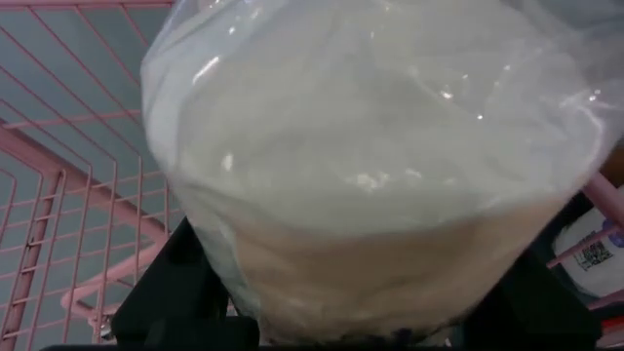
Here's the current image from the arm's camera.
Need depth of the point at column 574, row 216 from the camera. 29.4 cm
